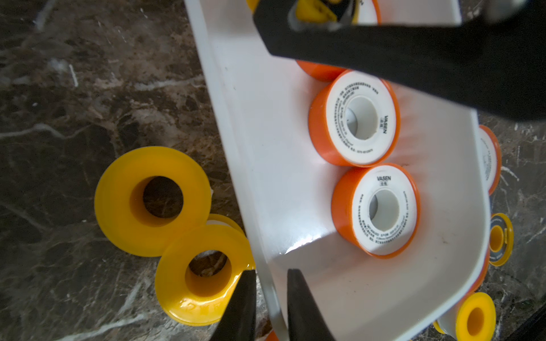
How far should the white storage box near (x=380, y=300) move left/right, up/down and forward/back, in the camera's frame, to reach where the spool near (x=389, y=220) is? Measure in cm. Count right and down and forward as positive.
=> (2.6, -4.3, 3.1)
If the gripper fingers can only open to 3 cm, is the spool too wide to fit between them? True or false?
=> True
